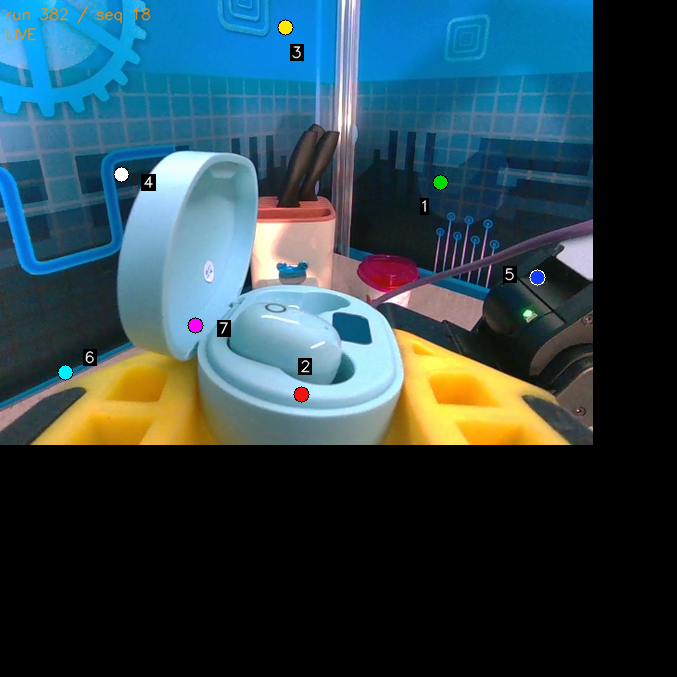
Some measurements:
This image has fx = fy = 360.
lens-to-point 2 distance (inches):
2.1
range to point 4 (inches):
20.8
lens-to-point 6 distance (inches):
20.3
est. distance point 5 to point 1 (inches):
22.4
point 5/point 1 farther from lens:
point 1
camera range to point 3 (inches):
27.7
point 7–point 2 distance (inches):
1.1
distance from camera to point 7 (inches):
2.8
